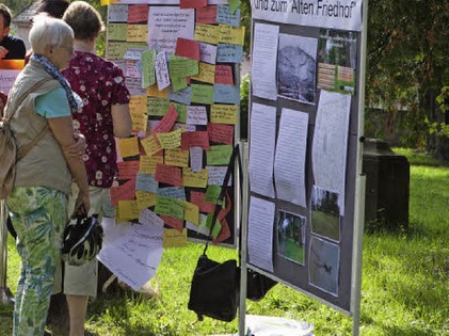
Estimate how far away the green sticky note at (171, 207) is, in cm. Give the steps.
Endpoints: (155, 203), (184, 210)
True size ≈ 18.0 cm
Size in the image = √((184 − 155)² + (210 − 203)²) = 30 px
Focal length ≈ 1170 px
Depth = focal length × true size / size in the image = 1170 × 18.0 / 30 = 702.0 cm
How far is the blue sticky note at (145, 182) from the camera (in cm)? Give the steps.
Endpoints: (136, 183), (158, 183)
True size ≈ 13.3 cm
Size in the image = 158 − 136 = 22 px
Depth = focal length × true size / size in the image = 1170 × 13.3 / 22 = 707.3 cm
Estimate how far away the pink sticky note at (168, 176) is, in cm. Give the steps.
Endpoints: (155, 174), (182, 180)
True size ≈ 16.6 cm
Size in the image = √((182 − 155)² + (180 − 174)²) = 28 px
Depth = focal length × true size / size in the image = 1170 × 16.6 / 28 = 693.6 cm
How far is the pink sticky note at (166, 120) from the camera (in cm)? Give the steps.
Endpoints: (175, 107), (154, 135)
True size ≈ 21.0 cm
Size in the image = √((175 − 154)² + (135 − 107)²) = 35 px
Depth = focal length × true size / size in the image = 1170 × 21.0 / 35 = 702.0 cm
